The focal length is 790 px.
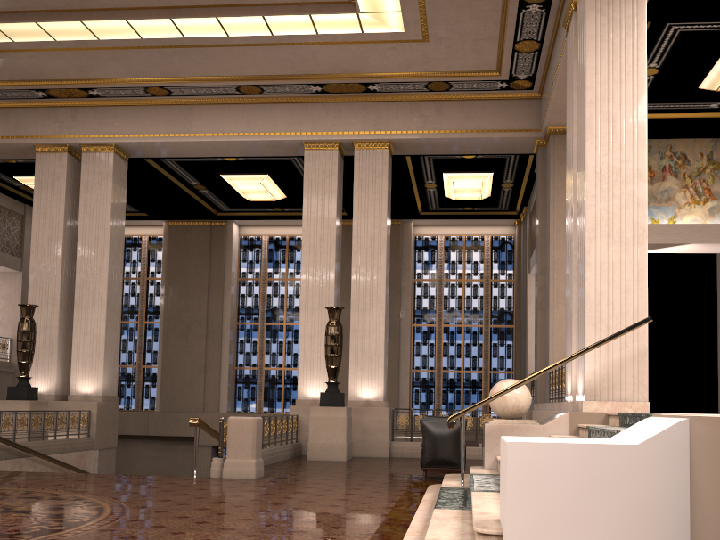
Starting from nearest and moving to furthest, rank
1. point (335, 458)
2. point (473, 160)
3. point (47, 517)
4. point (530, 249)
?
point (47, 517)
point (335, 458)
point (473, 160)
point (530, 249)

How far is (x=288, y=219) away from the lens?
23207 mm

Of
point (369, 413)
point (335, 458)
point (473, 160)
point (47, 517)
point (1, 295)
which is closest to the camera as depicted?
point (47, 517)

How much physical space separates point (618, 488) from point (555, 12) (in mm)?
10376

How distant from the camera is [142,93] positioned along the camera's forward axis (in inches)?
652

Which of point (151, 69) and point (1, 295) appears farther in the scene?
point (1, 295)

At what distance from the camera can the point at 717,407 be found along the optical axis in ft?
70.2

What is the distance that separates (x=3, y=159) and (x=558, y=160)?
40.1 feet

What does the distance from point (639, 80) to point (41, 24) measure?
32.9 feet

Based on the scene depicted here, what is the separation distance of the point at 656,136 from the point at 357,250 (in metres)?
6.26

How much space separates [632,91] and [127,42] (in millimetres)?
9187

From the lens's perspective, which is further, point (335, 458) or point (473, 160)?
point (473, 160)

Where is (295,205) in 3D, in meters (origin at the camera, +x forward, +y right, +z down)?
(22.19, -1.79, -1.77)

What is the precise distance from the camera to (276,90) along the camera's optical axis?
53.1ft

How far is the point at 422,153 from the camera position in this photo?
1694 cm

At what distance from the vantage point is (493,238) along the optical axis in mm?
23045

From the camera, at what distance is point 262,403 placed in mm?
23083

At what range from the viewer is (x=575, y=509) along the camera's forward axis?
12.8 feet

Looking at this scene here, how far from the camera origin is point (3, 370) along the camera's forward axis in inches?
827

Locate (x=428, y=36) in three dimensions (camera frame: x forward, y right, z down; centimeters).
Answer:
(1388, 118, -397)

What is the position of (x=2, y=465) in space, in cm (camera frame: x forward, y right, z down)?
(1257, -574, 314)

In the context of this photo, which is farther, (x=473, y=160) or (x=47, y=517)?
(x=473, y=160)

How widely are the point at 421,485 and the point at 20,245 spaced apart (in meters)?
16.3
